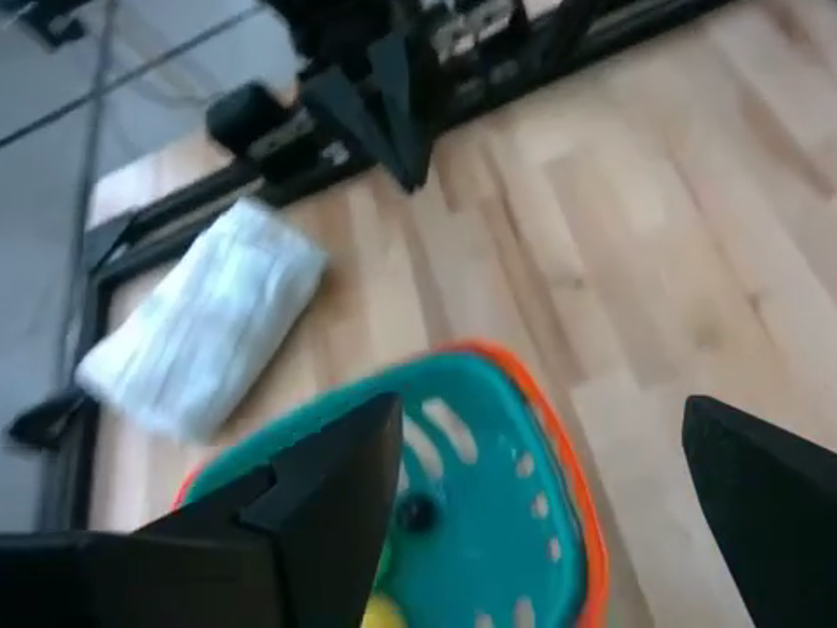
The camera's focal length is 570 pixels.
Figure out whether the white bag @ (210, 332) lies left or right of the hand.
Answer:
Left.
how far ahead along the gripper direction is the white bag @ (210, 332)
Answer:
Roughly 31.7 cm.
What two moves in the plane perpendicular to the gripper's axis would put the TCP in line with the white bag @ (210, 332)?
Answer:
Left 23.5 cm, then down 10.5 cm.
